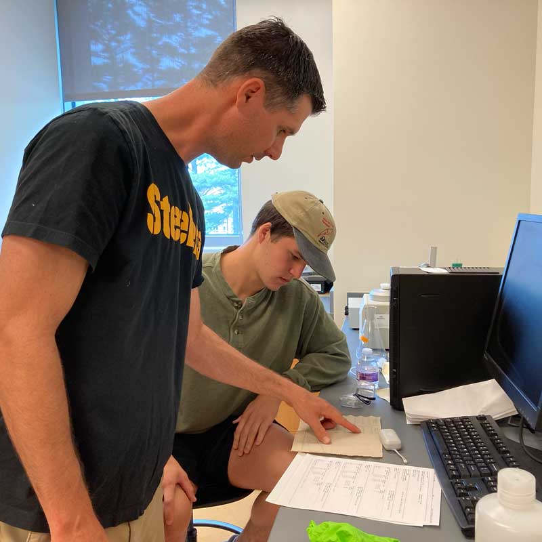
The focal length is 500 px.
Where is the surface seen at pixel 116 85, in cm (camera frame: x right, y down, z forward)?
(-110, -132, 352)

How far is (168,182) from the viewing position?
33.8 inches

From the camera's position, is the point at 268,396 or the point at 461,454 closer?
the point at 461,454

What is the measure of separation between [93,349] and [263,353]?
32.4 inches

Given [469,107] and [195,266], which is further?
[469,107]

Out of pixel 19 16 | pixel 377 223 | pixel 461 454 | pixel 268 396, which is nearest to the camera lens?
pixel 461 454

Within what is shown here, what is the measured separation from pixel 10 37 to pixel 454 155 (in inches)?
113

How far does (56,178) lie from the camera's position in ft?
2.12

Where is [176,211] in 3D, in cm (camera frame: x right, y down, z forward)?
(-17, -11, 89)

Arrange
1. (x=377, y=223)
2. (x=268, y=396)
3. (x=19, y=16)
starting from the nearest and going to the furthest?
(x=268, y=396) → (x=377, y=223) → (x=19, y=16)

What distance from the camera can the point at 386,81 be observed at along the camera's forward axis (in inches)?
96.1

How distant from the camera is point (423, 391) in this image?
4.13ft

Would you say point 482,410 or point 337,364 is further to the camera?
point 337,364

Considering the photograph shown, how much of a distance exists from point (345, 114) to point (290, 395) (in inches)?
67.7

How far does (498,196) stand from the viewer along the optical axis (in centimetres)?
240

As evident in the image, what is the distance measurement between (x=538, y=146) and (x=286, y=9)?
1.82 m

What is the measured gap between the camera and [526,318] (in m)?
0.96

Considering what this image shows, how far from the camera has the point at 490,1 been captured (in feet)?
7.58

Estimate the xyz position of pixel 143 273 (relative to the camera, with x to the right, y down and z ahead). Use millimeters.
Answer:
(-201, 4, 779)

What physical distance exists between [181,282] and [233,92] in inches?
14.3

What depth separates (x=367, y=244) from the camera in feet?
8.38

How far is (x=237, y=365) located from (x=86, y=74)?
3.11 meters

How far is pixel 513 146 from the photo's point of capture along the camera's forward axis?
237cm
